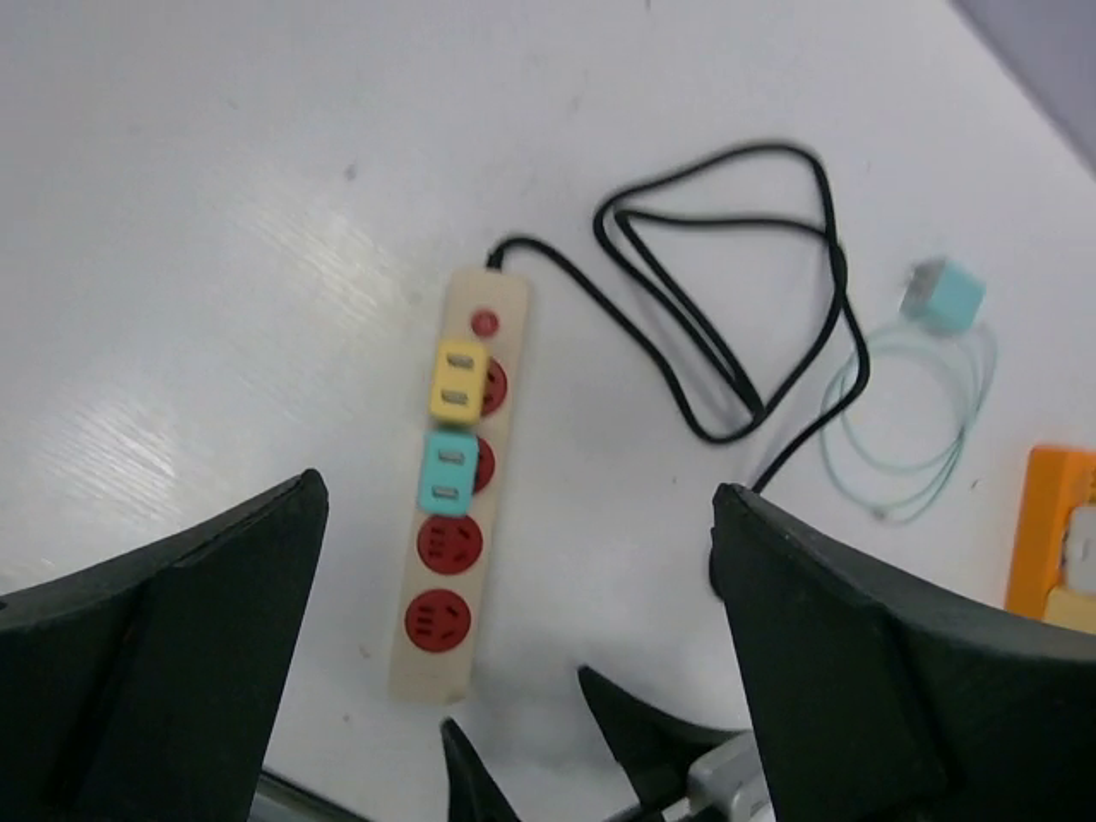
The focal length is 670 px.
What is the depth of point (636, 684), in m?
0.451
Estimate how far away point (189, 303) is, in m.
0.366
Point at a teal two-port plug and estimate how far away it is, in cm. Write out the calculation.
Location: (451, 458)
Edges: (442, 514), (454, 432)
Span in the image = √((454 − 442)² + (514 − 432)²) = 83 px
Real span ≈ 4.1 cm
Depth = focal length × real span ÷ span in the image = 670 × 4.1 ÷ 83 = 33.1 cm
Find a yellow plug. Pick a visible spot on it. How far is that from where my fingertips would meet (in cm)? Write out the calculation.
Where the fingertips would meet: pixel (519, 495), depth ≈ 14.9 cm
Yellow plug: pixel (463, 360), depth ≈ 33.2 cm
Forward = object depth − fingertip depth = 33.2 − 14.9 = 18.3 cm
Right of the fingertips ≈ -3.5 cm
Down from the fingertips ≈ -4.5 cm
Distance = √(forward² + right² + down²) = √(18.3² + (-3.5)² + (-4.5)²) = 19.2 cm
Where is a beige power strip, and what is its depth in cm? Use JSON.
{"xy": [485, 300], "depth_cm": 38.1}
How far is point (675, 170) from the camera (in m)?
0.441
